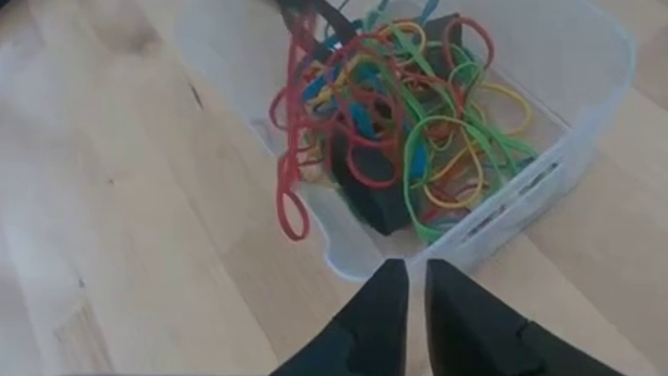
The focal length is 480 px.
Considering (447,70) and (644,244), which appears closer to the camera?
(644,244)

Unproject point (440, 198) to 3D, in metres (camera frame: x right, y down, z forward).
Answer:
(0.054, 0.005, 0.243)

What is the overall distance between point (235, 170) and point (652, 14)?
0.848 feet

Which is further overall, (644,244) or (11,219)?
(11,219)

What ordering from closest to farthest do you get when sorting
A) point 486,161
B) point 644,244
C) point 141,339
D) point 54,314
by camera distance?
point 644,244 < point 486,161 < point 141,339 < point 54,314

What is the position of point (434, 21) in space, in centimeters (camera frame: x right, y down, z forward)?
(5.9, -9.7, 28.3)

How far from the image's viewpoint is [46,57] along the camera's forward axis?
1.522 feet

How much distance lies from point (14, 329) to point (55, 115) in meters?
0.18

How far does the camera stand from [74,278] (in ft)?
1.12

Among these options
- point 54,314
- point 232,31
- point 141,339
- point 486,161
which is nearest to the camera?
point 486,161

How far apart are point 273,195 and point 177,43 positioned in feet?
0.57

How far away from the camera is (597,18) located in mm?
259

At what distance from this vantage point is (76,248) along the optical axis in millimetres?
353

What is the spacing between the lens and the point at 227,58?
14.47 inches

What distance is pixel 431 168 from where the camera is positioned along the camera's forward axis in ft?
0.80

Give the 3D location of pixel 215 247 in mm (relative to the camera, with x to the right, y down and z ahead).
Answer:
(-72, 37, 304)

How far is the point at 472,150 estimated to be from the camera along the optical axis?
0.24 meters

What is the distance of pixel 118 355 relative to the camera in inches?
11.89

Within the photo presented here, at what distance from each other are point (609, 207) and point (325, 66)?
0.533ft

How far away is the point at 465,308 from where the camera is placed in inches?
3.12

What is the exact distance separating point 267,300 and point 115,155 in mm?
183
